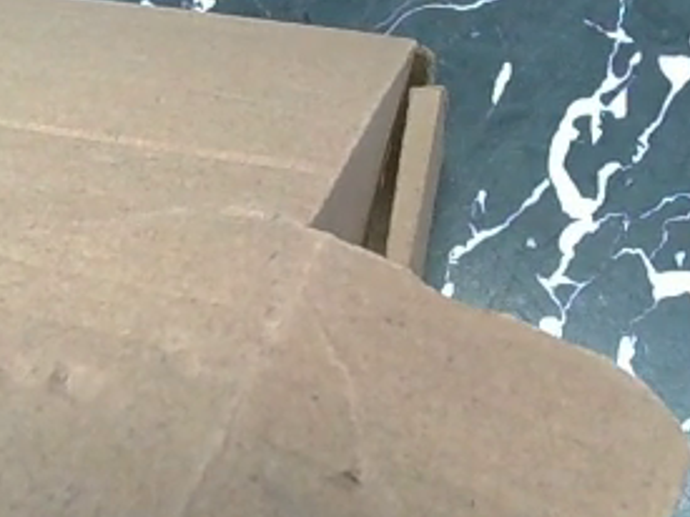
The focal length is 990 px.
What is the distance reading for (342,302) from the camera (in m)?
0.085

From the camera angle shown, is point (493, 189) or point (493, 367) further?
point (493, 189)

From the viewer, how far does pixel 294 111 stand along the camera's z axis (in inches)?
5.19

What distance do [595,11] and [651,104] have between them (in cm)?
2.5

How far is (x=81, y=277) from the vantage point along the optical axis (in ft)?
0.268

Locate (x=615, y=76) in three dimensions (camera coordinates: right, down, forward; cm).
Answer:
(6.1, -4.1, 22.5)

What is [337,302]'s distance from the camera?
85 millimetres

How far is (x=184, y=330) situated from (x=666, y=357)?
0.159 meters

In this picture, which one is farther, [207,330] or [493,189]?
[493,189]

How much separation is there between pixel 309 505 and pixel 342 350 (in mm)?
17

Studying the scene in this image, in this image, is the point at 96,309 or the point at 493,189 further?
the point at 493,189

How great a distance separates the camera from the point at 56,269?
82mm

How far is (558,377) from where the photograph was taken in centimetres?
8.9

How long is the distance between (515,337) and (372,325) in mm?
15

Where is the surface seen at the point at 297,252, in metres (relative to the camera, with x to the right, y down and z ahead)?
(-0.004, -0.001, 0.090)

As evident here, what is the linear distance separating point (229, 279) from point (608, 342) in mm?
147

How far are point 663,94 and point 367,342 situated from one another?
0.164m

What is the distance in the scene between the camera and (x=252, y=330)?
79 mm

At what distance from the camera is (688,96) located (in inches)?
8.75

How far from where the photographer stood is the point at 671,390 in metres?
0.211

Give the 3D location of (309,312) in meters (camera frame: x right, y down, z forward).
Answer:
(-0.003, 0.005, 0.083)
